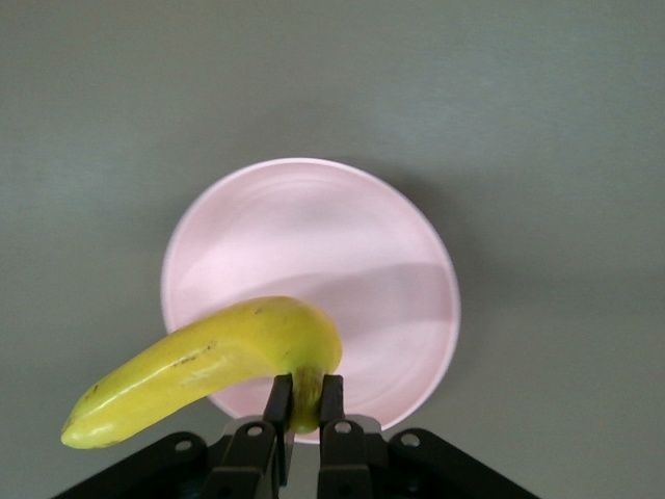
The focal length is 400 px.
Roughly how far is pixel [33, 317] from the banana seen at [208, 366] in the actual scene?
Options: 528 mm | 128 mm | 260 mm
260 mm
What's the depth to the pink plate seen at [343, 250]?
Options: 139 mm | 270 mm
270 mm
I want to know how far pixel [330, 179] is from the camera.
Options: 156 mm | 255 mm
255 mm
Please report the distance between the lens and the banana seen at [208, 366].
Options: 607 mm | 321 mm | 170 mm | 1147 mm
170 mm
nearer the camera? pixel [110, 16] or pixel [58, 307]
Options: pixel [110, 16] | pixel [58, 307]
pixel [110, 16]
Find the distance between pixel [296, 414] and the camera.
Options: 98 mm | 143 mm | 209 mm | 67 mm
143 mm
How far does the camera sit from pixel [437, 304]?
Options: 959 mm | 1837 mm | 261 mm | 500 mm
261 mm
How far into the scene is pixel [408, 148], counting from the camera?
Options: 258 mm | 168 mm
258 mm
